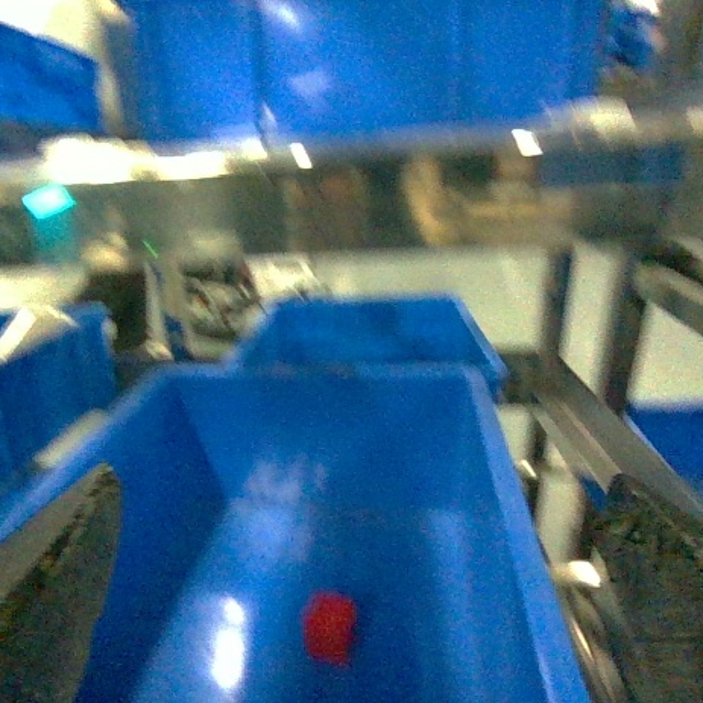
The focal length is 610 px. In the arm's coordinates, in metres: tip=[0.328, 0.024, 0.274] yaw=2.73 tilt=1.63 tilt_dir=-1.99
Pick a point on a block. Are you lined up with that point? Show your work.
Block: pixel (330, 629)
Spot straight below the gripper: below the image
Error right in the image ≈ -0.025 m
Error up in the image ≈ 0.257 m
Image right, in the arm's axes = (cos(yaw), sin(yaw)) = (cos(2.73), sin(2.73)) = (-0.916, 0.400)
Image up, in the arm's axes = (-sin(yaw), cos(yaw)) = (-0.400, -0.916)
Move = error right * image right + error up * image up = -0.025 * (-0.916, 0.400) + 0.257 * (-0.400, -0.916) = (-0.080, -0.245) m
New position = tip + move = (0.328, 0.024) + (-0.080, -0.245) = (0.248, -0.221) m
Distance to move = sqrt((-0.080)^2 + (-0.245)^2) = 0.258 m
Lined up (within 0.02 m)? 0.258 >= 0.02, so no
